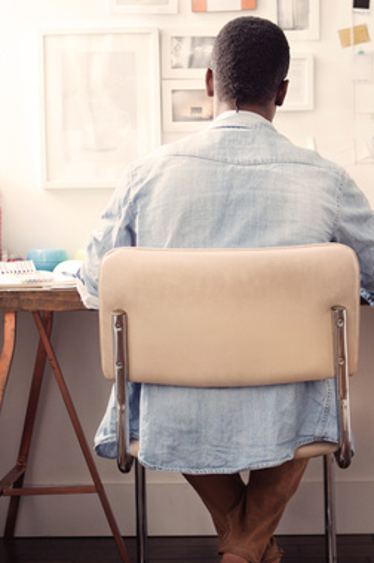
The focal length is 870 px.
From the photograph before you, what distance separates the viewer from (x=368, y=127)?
2.61 metres

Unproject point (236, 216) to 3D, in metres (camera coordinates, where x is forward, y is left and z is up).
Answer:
(1.69, -0.10, 0.13)

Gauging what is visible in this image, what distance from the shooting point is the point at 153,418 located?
1707mm

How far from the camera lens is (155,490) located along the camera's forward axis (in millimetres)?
2679

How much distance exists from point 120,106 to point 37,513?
1272 millimetres

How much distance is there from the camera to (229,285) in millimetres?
1550

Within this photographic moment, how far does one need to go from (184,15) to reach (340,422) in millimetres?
1446

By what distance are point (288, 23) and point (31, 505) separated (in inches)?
65.6

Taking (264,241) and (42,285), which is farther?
(42,285)

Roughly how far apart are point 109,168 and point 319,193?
3.57 ft

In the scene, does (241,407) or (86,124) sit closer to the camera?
(241,407)

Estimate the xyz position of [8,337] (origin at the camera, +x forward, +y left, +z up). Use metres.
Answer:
(2.36, 0.48, -0.15)

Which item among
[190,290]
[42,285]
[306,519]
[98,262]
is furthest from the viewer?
[306,519]

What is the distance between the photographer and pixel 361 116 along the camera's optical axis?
2.61 metres

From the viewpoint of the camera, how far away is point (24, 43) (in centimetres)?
263

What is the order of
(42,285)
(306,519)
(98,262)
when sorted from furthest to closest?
(306,519) > (42,285) > (98,262)

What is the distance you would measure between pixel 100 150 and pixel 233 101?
35.8 inches

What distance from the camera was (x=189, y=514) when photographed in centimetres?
267

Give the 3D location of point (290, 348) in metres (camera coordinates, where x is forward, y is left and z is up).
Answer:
(1.59, -0.19, -0.12)

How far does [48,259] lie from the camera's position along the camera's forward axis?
2563 mm

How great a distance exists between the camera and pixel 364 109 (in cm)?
260

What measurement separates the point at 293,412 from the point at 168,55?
1340 mm

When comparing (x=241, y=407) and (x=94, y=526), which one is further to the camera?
(x=94, y=526)
